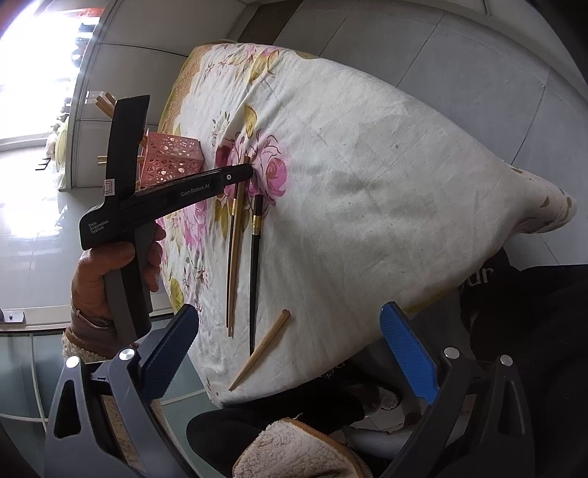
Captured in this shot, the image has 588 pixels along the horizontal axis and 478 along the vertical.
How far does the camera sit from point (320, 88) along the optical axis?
163 mm

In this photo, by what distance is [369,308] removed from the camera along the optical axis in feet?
0.485

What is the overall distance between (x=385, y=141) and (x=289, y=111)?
107 millimetres

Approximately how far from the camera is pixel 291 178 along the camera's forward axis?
0.197m

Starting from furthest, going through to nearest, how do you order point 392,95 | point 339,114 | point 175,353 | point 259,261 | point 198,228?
point 198,228 → point 259,261 → point 339,114 → point 392,95 → point 175,353

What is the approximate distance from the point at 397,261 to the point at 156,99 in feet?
4.133

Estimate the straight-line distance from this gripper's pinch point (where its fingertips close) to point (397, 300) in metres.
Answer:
0.069

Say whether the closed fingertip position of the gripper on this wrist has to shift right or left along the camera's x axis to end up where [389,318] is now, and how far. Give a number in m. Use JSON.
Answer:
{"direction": "right", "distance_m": 0.049}

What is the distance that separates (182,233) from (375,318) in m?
0.398

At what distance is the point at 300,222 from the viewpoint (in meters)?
0.192

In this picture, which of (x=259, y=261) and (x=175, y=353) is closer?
(x=175, y=353)

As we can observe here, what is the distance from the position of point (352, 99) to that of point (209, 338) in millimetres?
399

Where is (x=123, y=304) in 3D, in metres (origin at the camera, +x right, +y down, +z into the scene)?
(-0.147, 0.053, 0.156)

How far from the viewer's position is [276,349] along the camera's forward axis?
22.6cm

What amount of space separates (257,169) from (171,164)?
17.6 centimetres

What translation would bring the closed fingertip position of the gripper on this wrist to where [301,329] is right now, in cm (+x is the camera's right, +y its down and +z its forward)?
(0.9, 4.2, 6.9)

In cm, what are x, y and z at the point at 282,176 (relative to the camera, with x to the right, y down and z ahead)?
(-0.7, -6.3, 20.6)

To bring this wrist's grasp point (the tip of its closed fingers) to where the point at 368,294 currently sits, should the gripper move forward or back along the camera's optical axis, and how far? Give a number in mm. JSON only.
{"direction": "forward", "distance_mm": 19}

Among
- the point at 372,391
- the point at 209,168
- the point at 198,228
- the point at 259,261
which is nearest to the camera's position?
the point at 259,261

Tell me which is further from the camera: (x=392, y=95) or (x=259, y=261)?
(x=259, y=261)

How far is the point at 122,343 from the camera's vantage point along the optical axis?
15.7 cm

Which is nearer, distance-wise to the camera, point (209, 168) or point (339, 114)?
point (339, 114)

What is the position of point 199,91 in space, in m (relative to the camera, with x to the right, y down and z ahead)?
(-0.188, -0.317, 0.366)

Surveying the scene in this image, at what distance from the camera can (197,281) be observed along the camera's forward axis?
367 mm

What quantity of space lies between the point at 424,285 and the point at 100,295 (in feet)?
0.816

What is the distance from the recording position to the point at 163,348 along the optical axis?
0.074 metres

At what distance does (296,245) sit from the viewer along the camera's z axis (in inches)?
7.77
